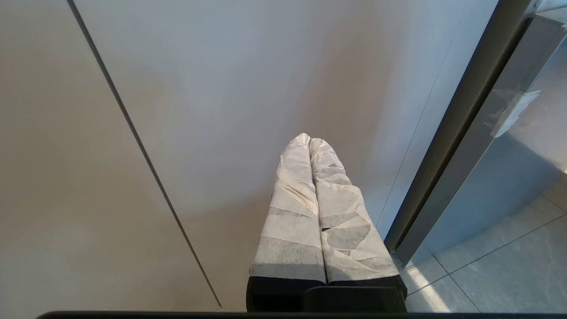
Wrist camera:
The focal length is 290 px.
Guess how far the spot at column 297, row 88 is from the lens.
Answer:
About 366 millimetres.
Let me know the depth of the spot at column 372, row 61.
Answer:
About 388 millimetres.
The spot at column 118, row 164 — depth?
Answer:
About 327 millimetres.
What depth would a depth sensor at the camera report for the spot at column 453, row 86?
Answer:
About 512 millimetres.
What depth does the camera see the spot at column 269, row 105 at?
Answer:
About 364 millimetres.
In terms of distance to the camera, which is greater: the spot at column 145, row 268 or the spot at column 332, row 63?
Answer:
The spot at column 145, row 268.
